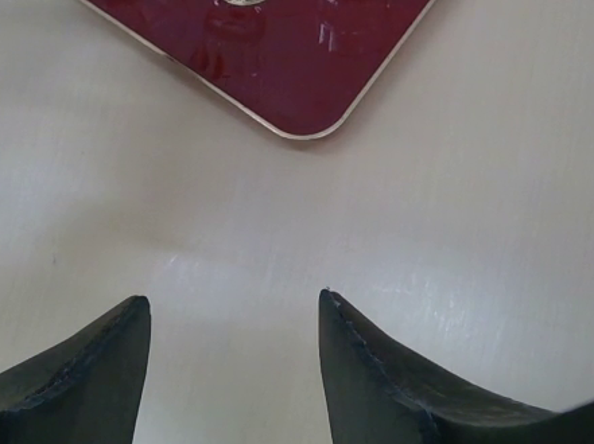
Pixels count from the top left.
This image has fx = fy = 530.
Weighing pixel column 24, row 41 against pixel column 212, row 428 for camera distance, the nearer is pixel column 212, row 428.
The range from the camera to the tray at column 276, row 59 is 334 millimetres.
The actual distance between pixel column 251, row 38 and the tray at column 276, row 59 is close to 23 millimetres.
Between pixel column 178, row 158 and pixel column 24, row 41, the distance is 146 millimetres.
From the viewpoint of this photo, pixel column 251, row 38 is 339 millimetres away.
In this image, the depth of pixel column 307, row 390 is roughly 299 millimetres.
